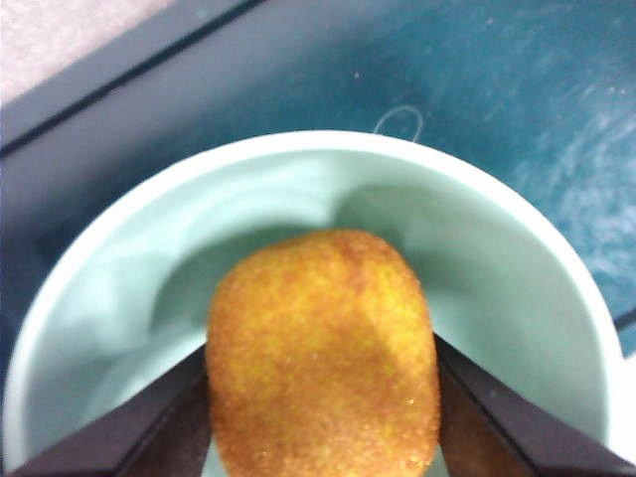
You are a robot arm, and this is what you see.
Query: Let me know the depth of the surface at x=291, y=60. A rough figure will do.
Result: The surface at x=291, y=60 sits about 135 millimetres away.
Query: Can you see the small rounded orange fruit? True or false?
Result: true
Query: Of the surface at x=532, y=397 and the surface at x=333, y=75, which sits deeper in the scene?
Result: I'd go with the surface at x=333, y=75.
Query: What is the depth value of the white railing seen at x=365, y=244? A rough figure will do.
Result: I don't see a white railing.
